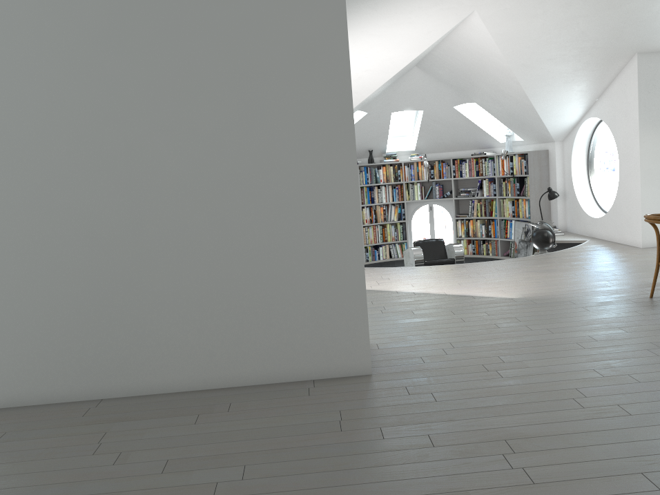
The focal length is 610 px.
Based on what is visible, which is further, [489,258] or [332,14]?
[489,258]

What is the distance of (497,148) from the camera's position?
1137 cm

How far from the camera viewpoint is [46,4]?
3479 millimetres

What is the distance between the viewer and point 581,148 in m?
9.56

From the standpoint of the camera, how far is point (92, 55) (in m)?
3.53

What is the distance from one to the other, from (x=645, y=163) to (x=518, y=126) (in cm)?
277

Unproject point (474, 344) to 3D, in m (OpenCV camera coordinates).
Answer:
(1.01, 0.68, 4.30)

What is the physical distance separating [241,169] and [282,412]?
4.66 ft

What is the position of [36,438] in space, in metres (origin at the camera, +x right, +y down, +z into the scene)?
(-1.54, 1.00, 3.26)

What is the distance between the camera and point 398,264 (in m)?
12.0

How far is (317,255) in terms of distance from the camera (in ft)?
12.2

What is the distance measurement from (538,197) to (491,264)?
330 centimetres

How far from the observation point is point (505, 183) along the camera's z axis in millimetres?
10964

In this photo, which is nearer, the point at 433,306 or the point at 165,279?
the point at 165,279

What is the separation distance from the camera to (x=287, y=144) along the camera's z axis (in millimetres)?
3639

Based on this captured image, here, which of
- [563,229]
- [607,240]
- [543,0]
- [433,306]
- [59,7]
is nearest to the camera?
[59,7]

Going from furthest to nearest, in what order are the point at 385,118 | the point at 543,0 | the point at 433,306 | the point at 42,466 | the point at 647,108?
the point at 385,118, the point at 647,108, the point at 543,0, the point at 433,306, the point at 42,466

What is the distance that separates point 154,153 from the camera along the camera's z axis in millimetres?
3609

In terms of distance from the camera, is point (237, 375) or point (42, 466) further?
point (237, 375)

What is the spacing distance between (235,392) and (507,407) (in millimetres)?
1574

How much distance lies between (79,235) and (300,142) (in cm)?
143

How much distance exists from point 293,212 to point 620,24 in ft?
17.5

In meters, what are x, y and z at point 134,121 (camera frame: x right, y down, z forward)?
(-1.15, -0.74, 3.58)
